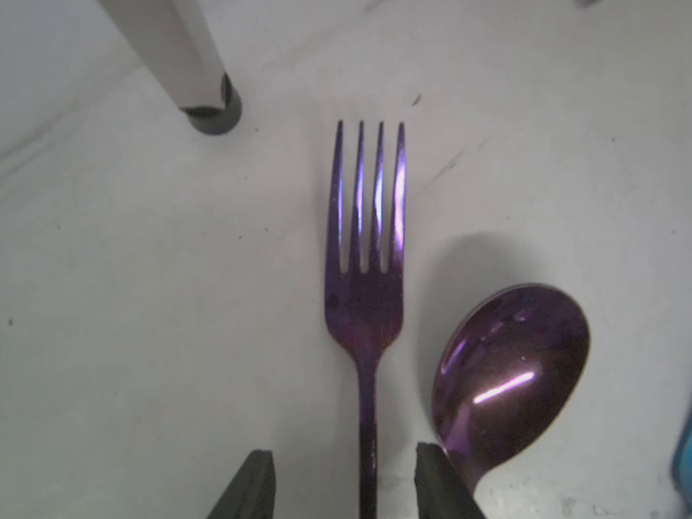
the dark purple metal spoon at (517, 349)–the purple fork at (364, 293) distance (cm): 4.2
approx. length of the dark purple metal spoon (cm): 4.9
